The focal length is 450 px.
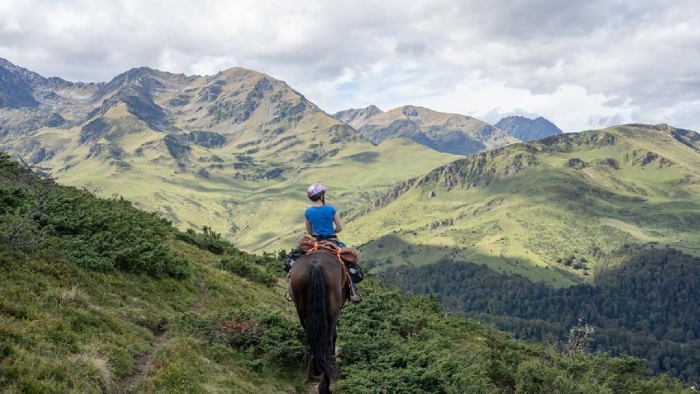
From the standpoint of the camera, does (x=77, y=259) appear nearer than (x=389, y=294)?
Yes

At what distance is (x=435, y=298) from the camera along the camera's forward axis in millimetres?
39594

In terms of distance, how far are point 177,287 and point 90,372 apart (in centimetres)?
1140

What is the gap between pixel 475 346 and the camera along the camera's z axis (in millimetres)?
24344

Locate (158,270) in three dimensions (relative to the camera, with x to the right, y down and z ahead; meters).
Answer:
(-8.86, 3.40, 20.64)

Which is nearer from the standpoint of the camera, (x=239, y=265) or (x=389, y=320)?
(x=389, y=320)

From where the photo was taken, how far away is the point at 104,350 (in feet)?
37.8

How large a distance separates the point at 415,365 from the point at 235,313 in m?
7.18

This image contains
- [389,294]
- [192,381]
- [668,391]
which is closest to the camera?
[192,381]

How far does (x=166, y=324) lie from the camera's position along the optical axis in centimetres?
1634

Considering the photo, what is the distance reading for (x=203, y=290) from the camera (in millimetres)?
23453

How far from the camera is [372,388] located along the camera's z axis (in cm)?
1329

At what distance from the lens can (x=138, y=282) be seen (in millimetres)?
19094

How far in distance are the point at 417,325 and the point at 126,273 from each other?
46.0ft

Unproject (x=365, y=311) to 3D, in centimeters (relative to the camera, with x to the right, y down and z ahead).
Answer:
(76, 571, 2241)

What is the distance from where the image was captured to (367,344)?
56.3 ft

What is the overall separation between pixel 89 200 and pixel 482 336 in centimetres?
2616

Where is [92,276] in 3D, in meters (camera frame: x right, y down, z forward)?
(-9.71, 2.97, 16.83)

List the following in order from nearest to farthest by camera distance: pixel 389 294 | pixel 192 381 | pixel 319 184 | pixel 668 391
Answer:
pixel 192 381 → pixel 319 184 → pixel 668 391 → pixel 389 294

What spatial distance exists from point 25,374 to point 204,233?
1352 inches

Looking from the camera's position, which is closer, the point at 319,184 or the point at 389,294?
the point at 319,184

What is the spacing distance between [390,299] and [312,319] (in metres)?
17.3

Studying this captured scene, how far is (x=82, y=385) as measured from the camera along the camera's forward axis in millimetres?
9414
